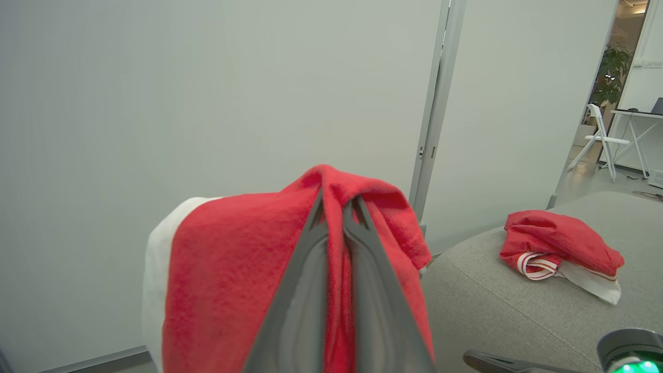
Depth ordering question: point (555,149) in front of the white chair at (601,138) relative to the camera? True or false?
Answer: true
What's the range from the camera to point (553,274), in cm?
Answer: 42.7 cm, roughly.
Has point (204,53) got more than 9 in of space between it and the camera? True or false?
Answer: true
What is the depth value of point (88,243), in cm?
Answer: About 43.0 cm.
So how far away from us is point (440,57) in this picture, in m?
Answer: 0.659 m, roughly.
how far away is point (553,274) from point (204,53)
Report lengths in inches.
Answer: Roughly 28.2 in.
